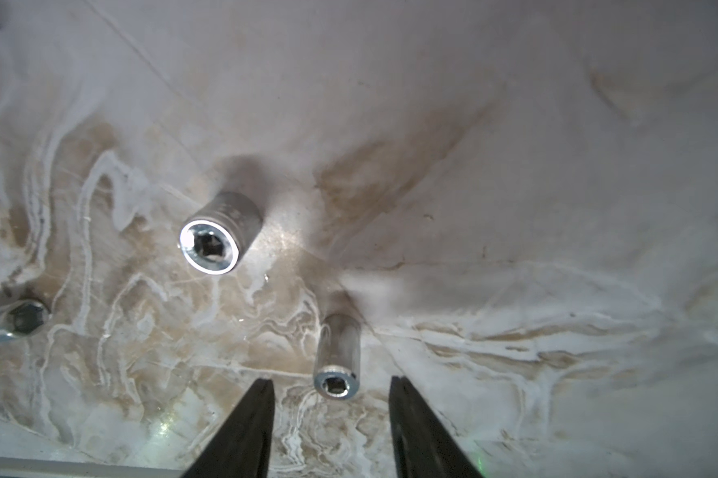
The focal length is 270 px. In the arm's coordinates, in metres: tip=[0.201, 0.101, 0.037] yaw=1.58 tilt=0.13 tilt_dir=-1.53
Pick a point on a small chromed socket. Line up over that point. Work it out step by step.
Small chromed socket: at (336, 357)
Spot straight below the gripper: (336, 379)
Offset right in the image ≈ 0.000 m
Offset up in the image ≈ 0.006 m
Image right, in the arm's axes = (cos(yaw), sin(yaw)) = (cos(1.58), sin(1.58)) = (-0.009, 1.000)
Image up, in the arm's axes = (-sin(yaw), cos(yaw)) = (-1.000, -0.009)
Move = offset right × image right + offset up × image up = 0.000 × (-0.009, 1.000) + 0.006 × (-1.000, -0.009) = (-0.006, 0.000) m
Goal = tip + move = (0.201, 0.101) + (-0.006, 0.000) = (0.195, 0.101) m
Distance to move = √((-0.006)² + 0.000²) = 0.006 m
Lined up before moving (within 0.02 m)? 0.006 < 0.02, so yes
